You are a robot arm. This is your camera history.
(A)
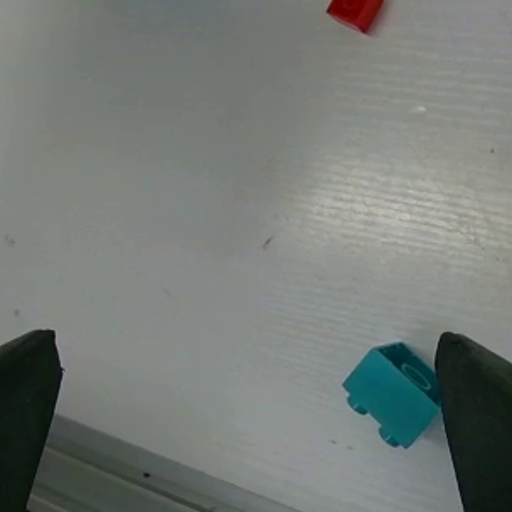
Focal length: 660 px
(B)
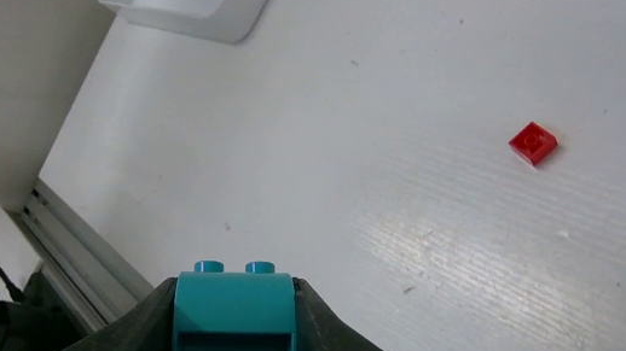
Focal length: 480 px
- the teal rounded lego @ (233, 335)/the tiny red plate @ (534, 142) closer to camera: teal rounded lego
